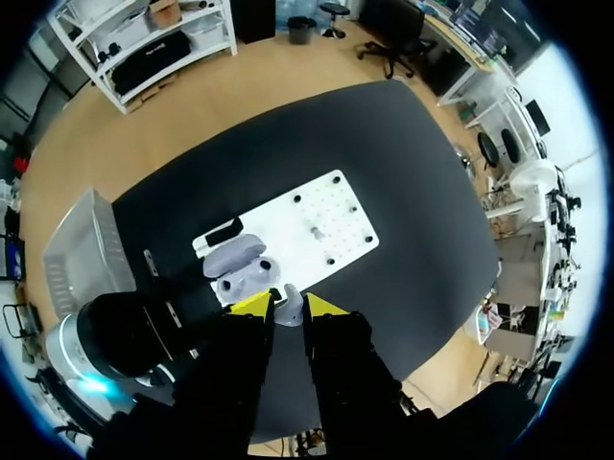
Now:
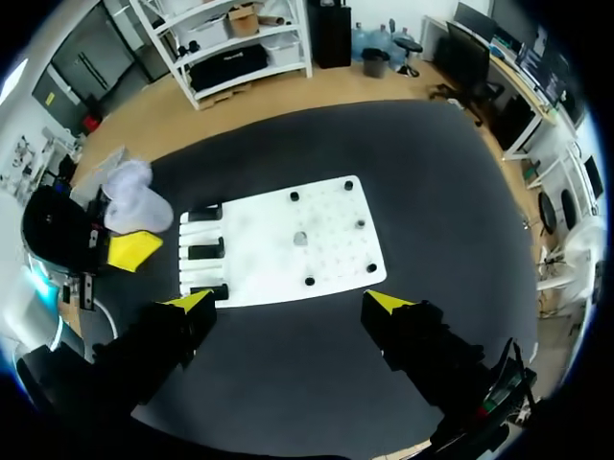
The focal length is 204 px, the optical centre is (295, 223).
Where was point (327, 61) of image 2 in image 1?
[251, 36]
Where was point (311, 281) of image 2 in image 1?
[331, 261]
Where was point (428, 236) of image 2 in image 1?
[399, 205]
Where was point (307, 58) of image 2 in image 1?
[231, 37]
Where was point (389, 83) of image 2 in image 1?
[318, 49]
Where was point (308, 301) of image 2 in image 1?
[335, 274]
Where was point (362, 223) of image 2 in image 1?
[354, 208]
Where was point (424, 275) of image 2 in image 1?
[402, 233]
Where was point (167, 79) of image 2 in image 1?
[86, 89]
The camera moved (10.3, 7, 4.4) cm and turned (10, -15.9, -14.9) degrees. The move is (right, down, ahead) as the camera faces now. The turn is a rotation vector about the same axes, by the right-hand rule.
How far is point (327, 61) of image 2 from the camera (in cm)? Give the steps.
Same point in image 1: (251, 36)
Lens distortion: too large to triangulate
Depth ≈ 151.1 cm
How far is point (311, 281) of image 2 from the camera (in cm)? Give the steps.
Same point in image 1: (331, 261)
Lens distortion: small
Corrected for the turn = (331, 261) rotated by (-10, 15.9, 14.9) degrees = (379, 322)
Shift in x = 379 − 311 = 68 px
Pixels from centre = 379 − 295 = 84 px
Depth = (focal length × move right − pixels from centre × move ahead) / shift = (204 × 10.3 − 84 × 4.4) / 68 = (2101.2 − 369.6) / 68 = 1731.6 / 68 = 25.5 cm
